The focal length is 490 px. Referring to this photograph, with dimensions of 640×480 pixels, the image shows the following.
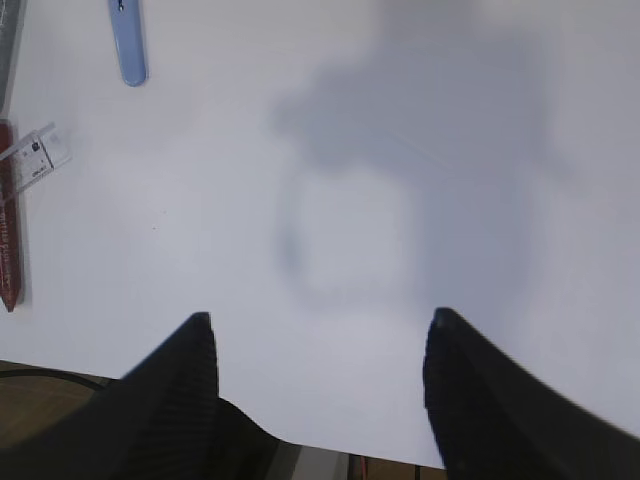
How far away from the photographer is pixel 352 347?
32.3cm

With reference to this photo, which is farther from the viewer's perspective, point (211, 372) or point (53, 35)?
point (53, 35)

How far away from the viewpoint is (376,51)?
311 mm

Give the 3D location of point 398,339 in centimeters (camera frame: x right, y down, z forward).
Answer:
(5.0, 7.7, 31.9)

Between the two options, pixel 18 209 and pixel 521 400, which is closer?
pixel 521 400

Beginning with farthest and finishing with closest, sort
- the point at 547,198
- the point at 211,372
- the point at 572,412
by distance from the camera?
the point at 547,198 > the point at 211,372 > the point at 572,412

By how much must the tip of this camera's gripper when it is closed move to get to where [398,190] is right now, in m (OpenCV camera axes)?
(0.050, -0.045, 0.193)

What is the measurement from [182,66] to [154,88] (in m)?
0.024

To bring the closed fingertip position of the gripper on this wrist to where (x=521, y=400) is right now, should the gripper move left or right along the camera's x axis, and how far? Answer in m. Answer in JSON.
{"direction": "right", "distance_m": 0.033}

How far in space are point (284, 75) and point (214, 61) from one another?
4.8 centimetres

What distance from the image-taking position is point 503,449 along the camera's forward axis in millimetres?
75

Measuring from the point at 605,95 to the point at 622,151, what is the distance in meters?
0.035

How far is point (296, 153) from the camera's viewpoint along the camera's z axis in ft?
1.053

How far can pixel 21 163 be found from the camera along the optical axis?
342mm

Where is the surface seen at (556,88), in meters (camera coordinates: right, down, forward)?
(0.141, -0.080, 0.298)

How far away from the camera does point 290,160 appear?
322 millimetres

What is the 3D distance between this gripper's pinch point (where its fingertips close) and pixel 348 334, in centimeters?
20.9

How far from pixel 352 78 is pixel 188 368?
252 mm

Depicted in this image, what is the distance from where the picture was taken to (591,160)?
298 millimetres

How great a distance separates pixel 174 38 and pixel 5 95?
13.0cm

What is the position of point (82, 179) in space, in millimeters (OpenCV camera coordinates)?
(-166, -29, 342)

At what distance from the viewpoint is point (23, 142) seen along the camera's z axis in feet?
1.088

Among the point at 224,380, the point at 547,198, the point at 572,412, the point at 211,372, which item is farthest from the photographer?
the point at 224,380

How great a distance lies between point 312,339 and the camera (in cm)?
32.7

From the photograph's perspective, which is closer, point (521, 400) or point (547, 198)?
point (521, 400)

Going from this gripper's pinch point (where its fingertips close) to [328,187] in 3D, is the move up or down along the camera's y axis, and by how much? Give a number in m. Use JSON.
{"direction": "up", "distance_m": 0.047}

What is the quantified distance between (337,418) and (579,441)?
0.919 feet
